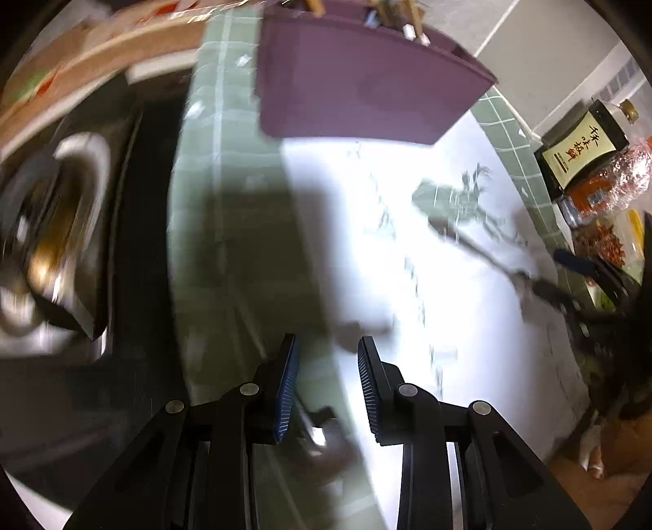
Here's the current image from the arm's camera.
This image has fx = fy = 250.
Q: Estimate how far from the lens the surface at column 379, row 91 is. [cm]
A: Approximately 13.8 centimeters
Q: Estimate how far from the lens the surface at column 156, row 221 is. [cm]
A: Approximately 12.3 centimeters
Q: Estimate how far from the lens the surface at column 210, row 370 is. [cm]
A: Approximately 10.7 centimeters
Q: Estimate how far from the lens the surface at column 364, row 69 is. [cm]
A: Approximately 11.5 centimeters
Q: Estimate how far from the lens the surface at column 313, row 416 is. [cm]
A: Approximately 11.9 centimeters
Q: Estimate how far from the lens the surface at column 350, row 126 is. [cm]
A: Approximately 17.2 centimeters
